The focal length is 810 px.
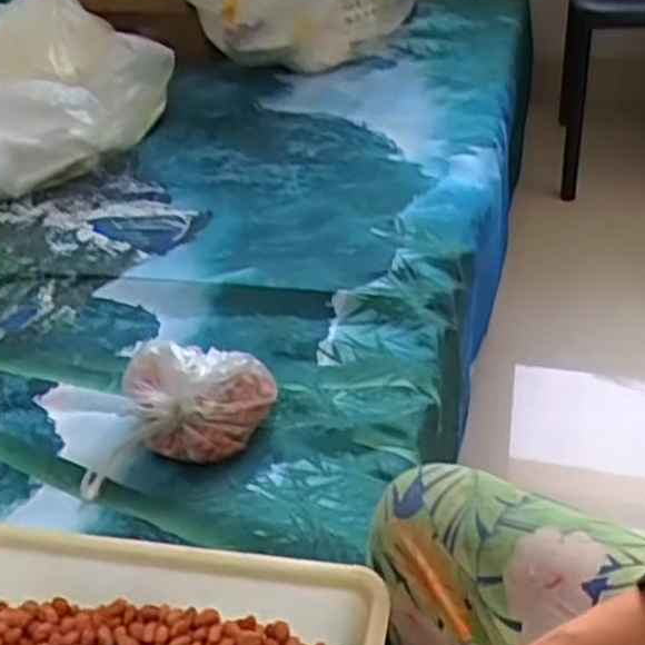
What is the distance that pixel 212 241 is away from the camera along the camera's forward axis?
1.031 meters

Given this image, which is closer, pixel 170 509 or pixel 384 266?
pixel 170 509

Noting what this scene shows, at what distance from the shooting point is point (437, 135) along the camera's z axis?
1.166 m

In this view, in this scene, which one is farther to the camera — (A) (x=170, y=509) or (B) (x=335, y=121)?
(B) (x=335, y=121)

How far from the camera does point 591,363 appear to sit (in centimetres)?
249.9

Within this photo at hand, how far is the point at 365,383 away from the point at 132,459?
0.772 feet

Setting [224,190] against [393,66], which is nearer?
[224,190]

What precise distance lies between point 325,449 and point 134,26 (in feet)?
2.898

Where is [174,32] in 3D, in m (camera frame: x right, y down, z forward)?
(-0.239, -0.468, 1.302)

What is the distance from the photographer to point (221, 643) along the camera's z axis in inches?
22.82

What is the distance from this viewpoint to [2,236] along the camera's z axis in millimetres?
1064

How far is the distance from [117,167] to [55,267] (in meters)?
0.237

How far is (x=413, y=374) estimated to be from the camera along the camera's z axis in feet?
2.673

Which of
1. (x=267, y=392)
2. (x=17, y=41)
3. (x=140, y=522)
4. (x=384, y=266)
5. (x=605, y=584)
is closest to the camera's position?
(x=605, y=584)

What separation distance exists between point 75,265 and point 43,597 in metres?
0.466

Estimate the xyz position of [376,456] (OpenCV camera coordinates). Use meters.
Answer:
(0.049, 0.122, 0.739)

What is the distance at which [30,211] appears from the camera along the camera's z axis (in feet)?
3.627

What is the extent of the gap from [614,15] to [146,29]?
2.719 feet

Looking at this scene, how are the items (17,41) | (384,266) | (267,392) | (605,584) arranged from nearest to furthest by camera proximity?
1. (605,584)
2. (267,392)
3. (384,266)
4. (17,41)

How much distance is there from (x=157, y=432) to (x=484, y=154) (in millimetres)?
627

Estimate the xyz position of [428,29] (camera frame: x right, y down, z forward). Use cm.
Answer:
(18.6, -51.3, 139.9)

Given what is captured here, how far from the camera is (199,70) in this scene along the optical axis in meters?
1.328

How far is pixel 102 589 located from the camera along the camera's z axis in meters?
0.623
